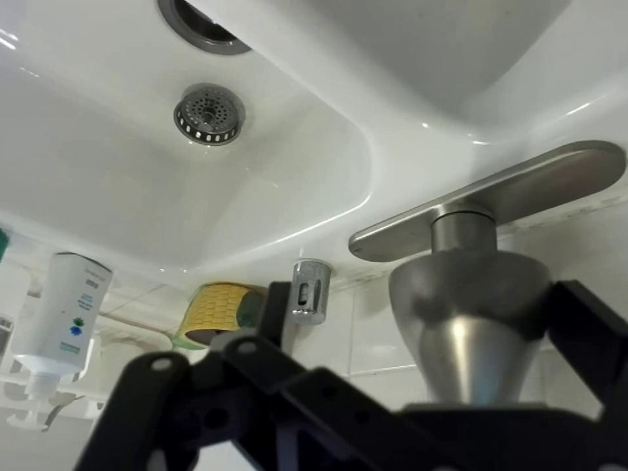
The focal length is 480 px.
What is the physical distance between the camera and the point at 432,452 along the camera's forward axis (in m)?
0.07

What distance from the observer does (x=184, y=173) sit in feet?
2.19

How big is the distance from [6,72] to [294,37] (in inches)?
16.94

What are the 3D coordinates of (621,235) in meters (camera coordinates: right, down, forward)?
(0.239, 0.000, 0.363)

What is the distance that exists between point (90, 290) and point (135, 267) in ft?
0.19

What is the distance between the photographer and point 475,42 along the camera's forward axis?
0.39 meters

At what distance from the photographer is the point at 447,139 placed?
362 millimetres

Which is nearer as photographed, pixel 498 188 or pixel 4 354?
pixel 498 188

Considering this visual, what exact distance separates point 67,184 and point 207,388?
542 mm

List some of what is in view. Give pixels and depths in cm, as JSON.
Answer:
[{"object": "chrome cylinder", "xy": [313, 292], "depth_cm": 52.2}, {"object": "yellow pot", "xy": [220, 310], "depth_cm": 59.3}]

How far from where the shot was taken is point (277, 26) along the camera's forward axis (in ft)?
1.01

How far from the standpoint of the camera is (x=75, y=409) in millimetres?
1033

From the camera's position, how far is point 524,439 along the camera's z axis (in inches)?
3.36

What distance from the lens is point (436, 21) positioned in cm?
40.0

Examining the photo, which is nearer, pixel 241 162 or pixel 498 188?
pixel 498 188

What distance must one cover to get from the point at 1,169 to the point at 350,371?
438 millimetres

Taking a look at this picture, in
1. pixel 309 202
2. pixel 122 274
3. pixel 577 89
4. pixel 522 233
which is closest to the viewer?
pixel 577 89

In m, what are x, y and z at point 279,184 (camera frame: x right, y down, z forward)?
(-0.040, -0.059, 0.560)
